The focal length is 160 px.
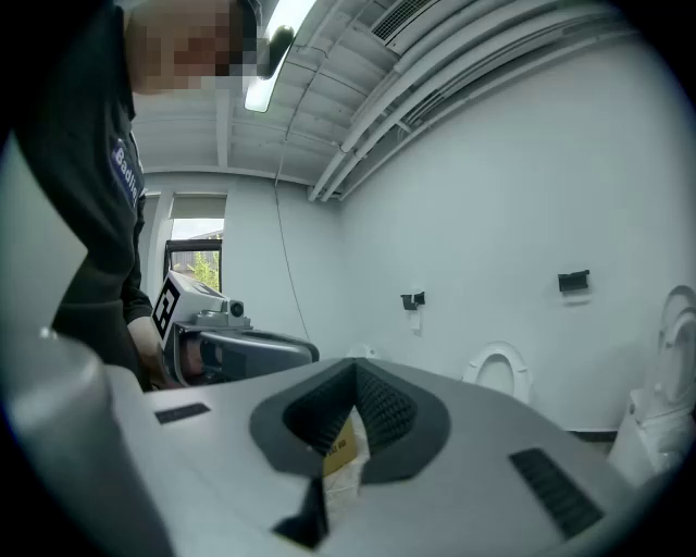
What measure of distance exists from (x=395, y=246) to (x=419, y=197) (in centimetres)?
53.1

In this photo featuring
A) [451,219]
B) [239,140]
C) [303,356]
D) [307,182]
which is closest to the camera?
[303,356]

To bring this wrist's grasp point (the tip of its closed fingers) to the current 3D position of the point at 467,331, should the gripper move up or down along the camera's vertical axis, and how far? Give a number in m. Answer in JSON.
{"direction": "down", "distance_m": 0.362}

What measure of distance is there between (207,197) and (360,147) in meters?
2.023

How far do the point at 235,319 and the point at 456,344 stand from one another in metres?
1.450

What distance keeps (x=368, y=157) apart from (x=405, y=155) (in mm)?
679

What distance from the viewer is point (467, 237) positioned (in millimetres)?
1054

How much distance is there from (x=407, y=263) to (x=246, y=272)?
1.771 meters

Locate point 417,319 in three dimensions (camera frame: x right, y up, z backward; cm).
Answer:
(58.3, -38.2, -137.6)

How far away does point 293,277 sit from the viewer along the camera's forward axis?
198.9 cm

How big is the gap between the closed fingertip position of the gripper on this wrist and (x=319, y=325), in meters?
2.055

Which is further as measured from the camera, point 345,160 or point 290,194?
point 290,194

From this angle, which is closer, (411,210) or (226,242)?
(411,210)

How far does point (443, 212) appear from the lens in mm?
1197

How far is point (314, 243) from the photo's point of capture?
2.218 m

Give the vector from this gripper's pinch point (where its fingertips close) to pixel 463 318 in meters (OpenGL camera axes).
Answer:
(0.861, -0.265, -0.980)

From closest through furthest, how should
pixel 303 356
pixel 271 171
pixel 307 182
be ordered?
pixel 303 356, pixel 271 171, pixel 307 182

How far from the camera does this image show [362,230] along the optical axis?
2066 mm

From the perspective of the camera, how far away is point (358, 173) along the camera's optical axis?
6.932 ft

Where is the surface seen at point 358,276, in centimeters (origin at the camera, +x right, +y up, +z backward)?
(9.1, -0.6, -216.6)

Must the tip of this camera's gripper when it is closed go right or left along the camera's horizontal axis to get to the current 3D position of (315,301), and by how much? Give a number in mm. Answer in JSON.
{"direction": "left", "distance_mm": 452}

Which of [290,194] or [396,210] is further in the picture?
[290,194]

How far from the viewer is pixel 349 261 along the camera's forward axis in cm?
231.9

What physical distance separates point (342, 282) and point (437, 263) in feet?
4.448

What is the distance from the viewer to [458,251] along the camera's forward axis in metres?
1.118

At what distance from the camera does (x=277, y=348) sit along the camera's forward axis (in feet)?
0.344

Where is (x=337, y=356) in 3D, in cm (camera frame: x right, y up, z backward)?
(-18.5, -106.8, -205.7)
